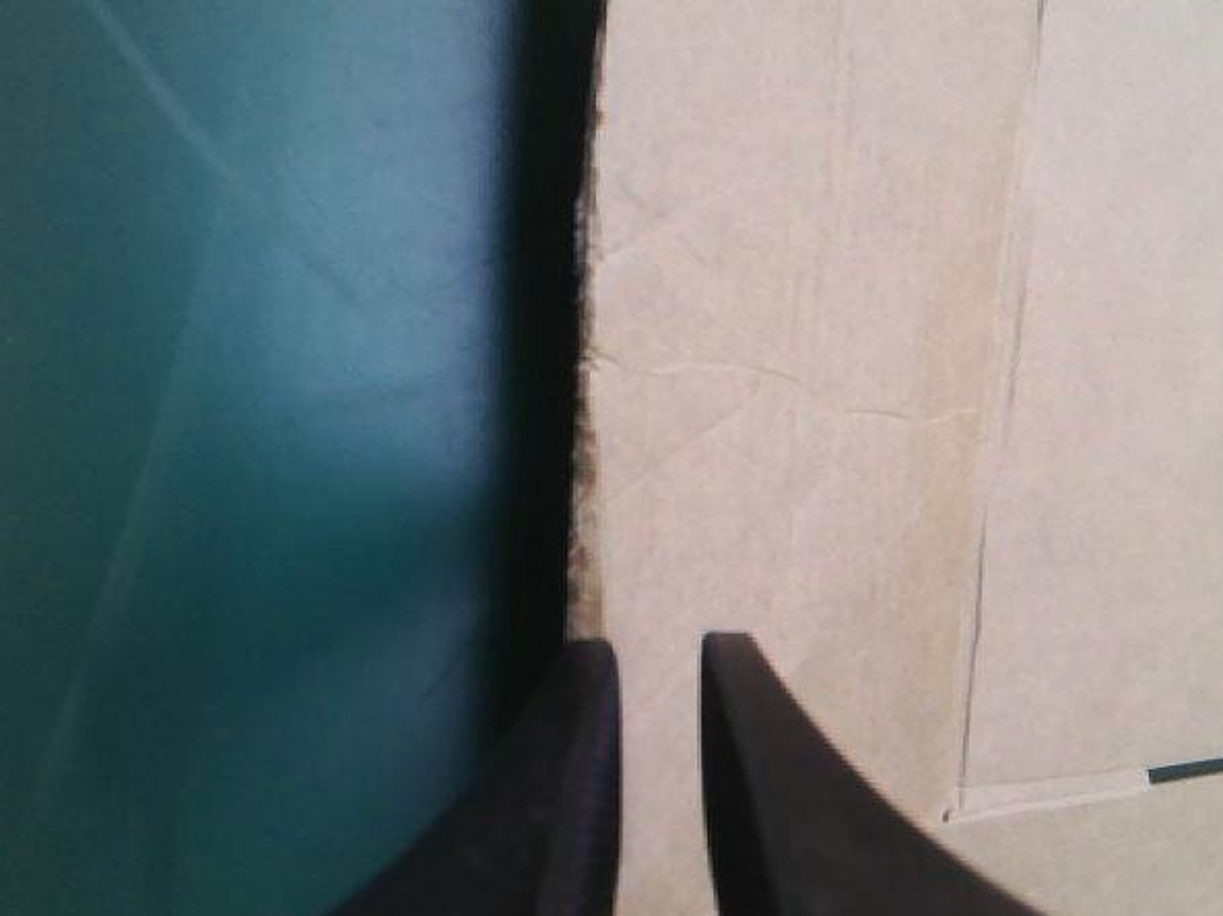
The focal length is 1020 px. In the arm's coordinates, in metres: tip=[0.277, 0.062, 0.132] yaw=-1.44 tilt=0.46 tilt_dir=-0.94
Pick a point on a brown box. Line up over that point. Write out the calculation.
Brown box: pixel (821, 310)
Where the gripper would land: (514, 580)
Error right in the picture ≈ 0.057 m
Error up in the picture ≈ 0.045 m
Picture right, in the arm's axes = (cos(yaw), sin(yaw)) = (cos(-1.44), sin(-1.44)) = (0.130, -0.991)
Picture up, in the arm's axes = (-sin(yaw), cos(yaw)) = (0.991, 0.130)
Move = error right * picture right + error up * picture up = 0.057 * (0.130, -0.991) + 0.045 * (0.991, 0.130) = (0.052, -0.051) m
Target = tip + move = (0.277, 0.062) + (0.052, -0.051) = (0.329, 0.011) m
Length of the move = sqrt(0.052^2 + (-0.051)^2) = 0.073 m
Lined up before the move (within 0.02 m)? 0.073 >= 0.02, so no
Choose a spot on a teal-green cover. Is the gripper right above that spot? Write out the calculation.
Teal-green cover: pixel (248, 411)
Where the gripper would land: (514, 580)
Error right in the picture ≈ -0.040 m
Error up in the picture ≈ 0.033 m
Picture right, in the arm's axes = (cos(yaw), sin(yaw)) = (cos(-1.44), sin(-1.44)) = (0.130, -0.991)
Picture up, in the arm's axes = (-sin(yaw), cos(yaw)) = (0.991, 0.130)
Move = error right * picture right + error up * picture up = -0.040 * (0.130, -0.991) + 0.033 * (0.991, 0.130) = (0.028, 0.044) m
Target = tip + move = (0.277, 0.062) + (0.028, 0.044) = (0.305, 0.106) m
Length of the move = sqrt(0.028^2 + 0.044^2) = 0.052 m
Lined up (within 0.02 m)? 0.052 >= 0.02, so no
